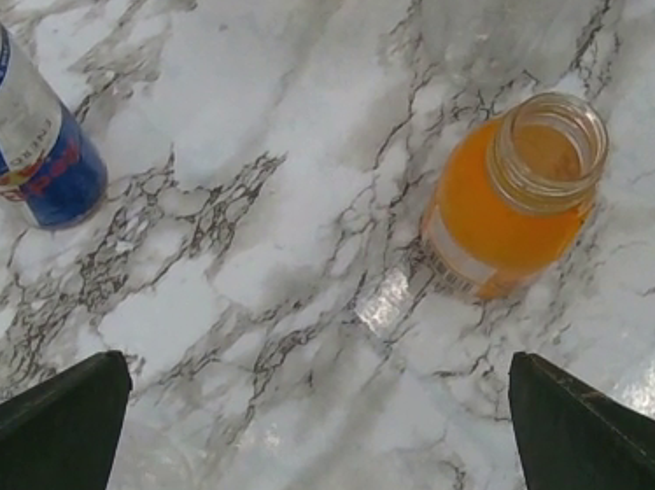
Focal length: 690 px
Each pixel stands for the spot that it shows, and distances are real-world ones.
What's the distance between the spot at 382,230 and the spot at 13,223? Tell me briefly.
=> roughly 0.184m
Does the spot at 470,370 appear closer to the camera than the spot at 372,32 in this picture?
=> Yes
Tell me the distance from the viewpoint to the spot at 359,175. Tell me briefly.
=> Maybe 0.352m.
